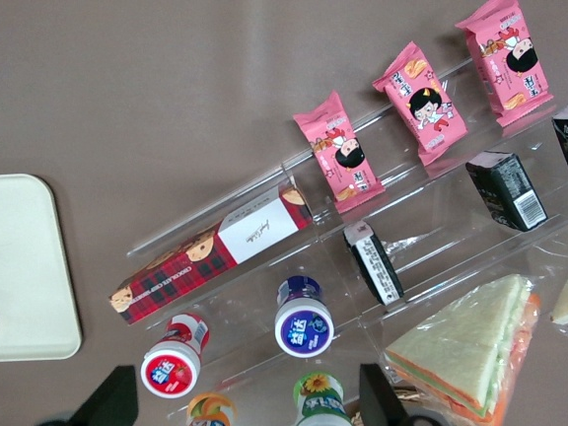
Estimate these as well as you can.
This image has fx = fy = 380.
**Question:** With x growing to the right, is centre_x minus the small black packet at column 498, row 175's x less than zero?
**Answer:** yes

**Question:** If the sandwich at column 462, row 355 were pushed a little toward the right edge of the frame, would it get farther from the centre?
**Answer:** yes

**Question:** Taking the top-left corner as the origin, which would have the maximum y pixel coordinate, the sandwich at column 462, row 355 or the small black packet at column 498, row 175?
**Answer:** the sandwich

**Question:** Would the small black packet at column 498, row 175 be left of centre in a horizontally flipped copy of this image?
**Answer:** yes

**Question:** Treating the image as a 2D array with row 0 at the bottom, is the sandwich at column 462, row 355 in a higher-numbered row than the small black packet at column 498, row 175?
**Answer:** no

